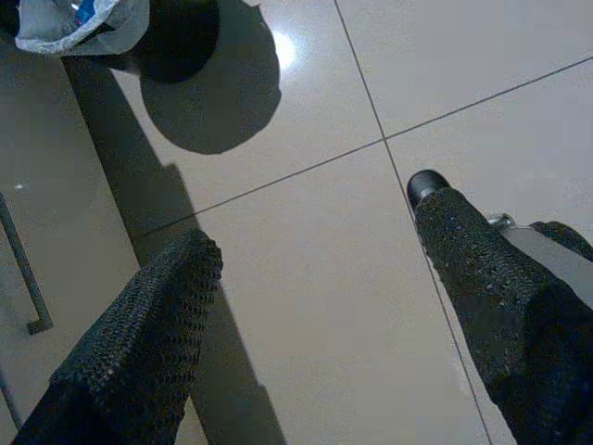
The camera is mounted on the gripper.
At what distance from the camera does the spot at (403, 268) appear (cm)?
65.4 cm
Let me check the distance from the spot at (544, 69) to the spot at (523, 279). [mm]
651 mm
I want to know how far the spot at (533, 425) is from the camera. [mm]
63 mm
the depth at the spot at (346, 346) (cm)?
70.1 cm
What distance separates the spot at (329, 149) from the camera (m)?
0.656 m
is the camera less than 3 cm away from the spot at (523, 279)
No
